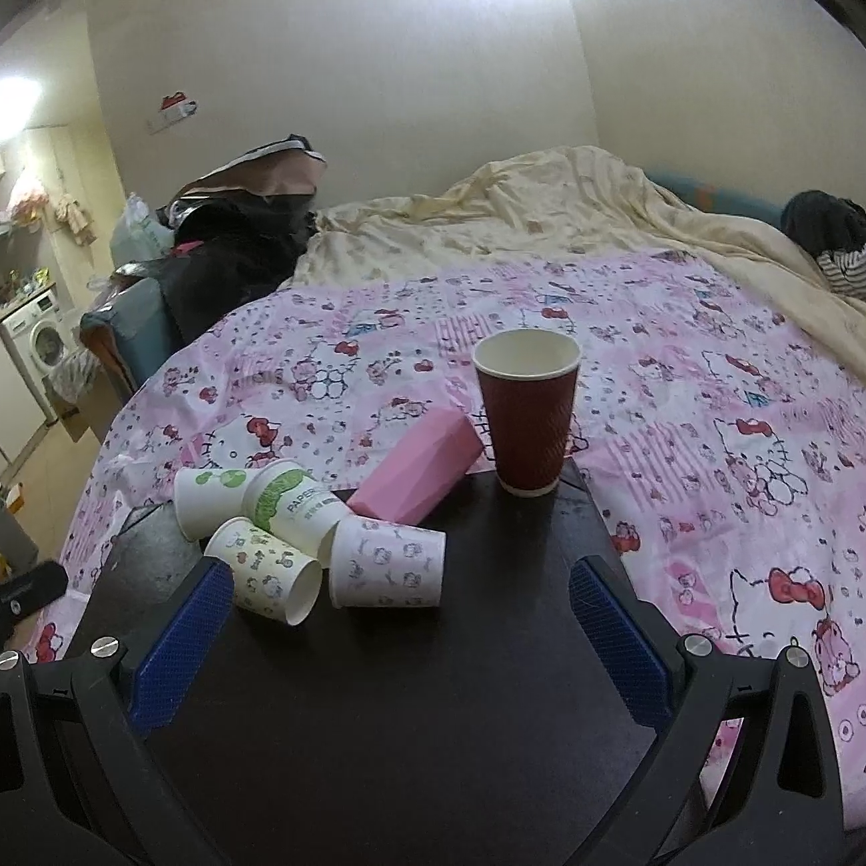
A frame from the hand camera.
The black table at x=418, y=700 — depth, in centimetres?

~22.6 centimetres.

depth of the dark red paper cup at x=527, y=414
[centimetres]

~29.2 centimetres.

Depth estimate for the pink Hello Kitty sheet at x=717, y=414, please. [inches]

~14.1 inches.

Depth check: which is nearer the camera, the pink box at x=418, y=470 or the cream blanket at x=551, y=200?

The pink box.

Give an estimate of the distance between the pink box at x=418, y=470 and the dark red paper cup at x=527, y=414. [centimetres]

~9.8 centimetres.

